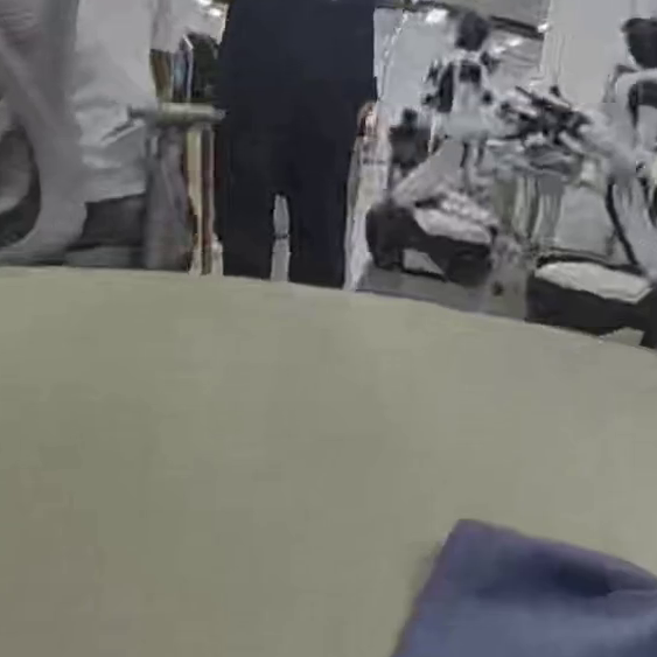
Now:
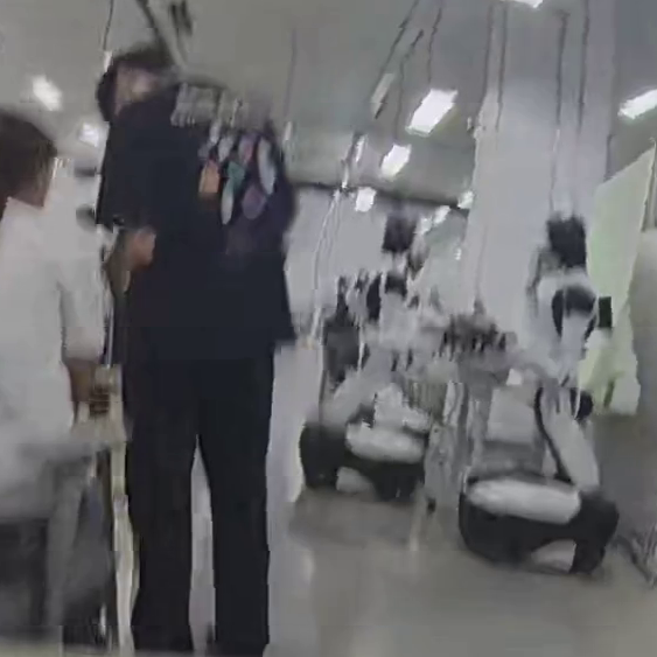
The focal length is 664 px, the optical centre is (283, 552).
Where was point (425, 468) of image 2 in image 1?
[492, 259]
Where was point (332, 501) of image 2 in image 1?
[398, 277]
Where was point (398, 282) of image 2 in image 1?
[473, 73]
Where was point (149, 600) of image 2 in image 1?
hidden
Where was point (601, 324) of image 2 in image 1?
out of view
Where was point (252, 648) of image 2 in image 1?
hidden
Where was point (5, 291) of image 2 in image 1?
out of view
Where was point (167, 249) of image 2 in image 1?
out of view
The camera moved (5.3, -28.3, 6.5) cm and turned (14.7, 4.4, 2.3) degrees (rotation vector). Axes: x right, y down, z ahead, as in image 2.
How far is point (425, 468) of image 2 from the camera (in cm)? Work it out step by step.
Same point in image 1: (492, 259)
Lens distortion: too large to triangulate
Depth by eye ≈ 381.9 cm
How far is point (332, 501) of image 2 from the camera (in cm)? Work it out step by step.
Same point in image 1: (398, 277)
Lens distortion: too large to triangulate
Depth by eye ≈ 359.5 cm
